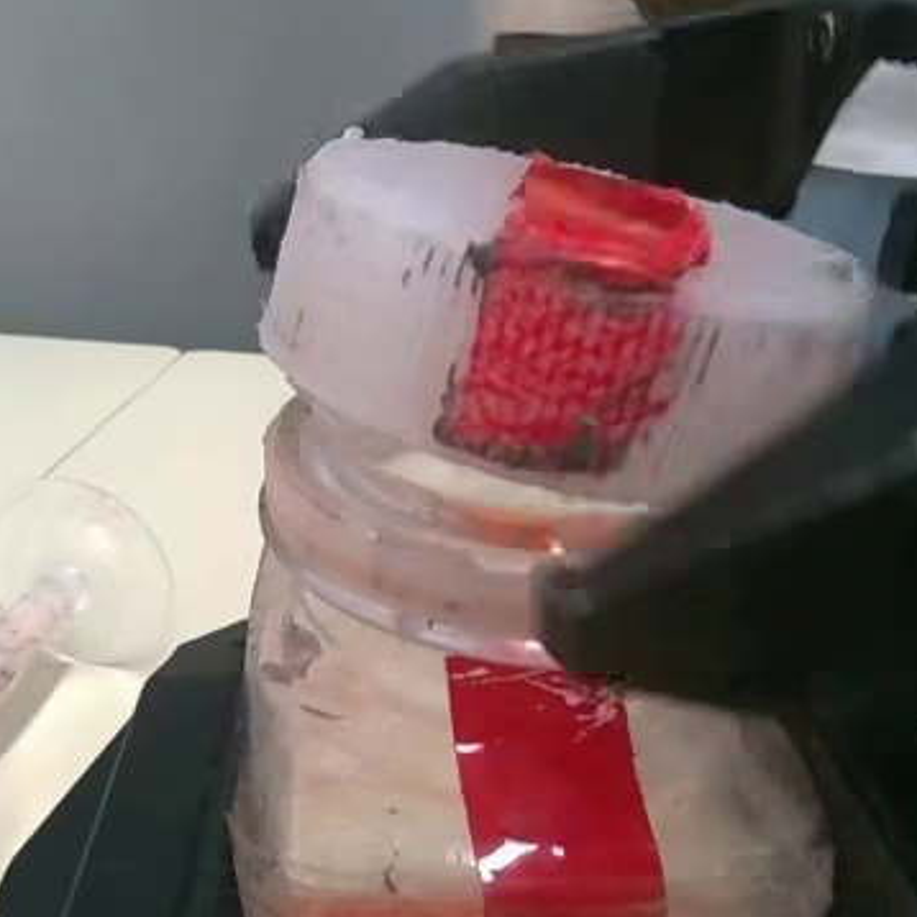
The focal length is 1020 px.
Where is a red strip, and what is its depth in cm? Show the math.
Pixel: (564, 841)
Edges: (484, 913), (663, 903)
Apparent span = √((663 − 484)² + (913 − 903)²) = 179 px
True span ≈ 1.1 cm
Distance = focal length × true span / apparent span = 1020 × 1.1 / 179 = 6.3 cm
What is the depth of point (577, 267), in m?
0.054
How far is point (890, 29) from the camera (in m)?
0.103
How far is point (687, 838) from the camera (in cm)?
6.3
